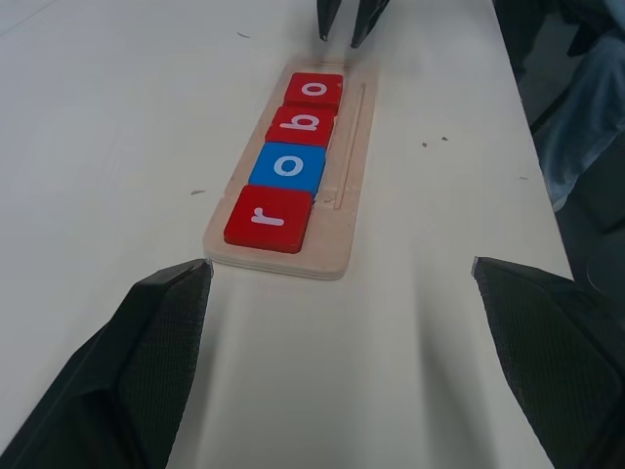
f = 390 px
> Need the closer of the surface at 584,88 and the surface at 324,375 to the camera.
The closer one is the surface at 324,375.
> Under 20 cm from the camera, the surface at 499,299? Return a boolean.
True
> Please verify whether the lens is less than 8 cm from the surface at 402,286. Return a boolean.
False
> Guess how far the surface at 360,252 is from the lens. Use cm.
The surface at 360,252 sits about 17 cm away.
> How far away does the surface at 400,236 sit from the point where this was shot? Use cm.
17 cm or so.
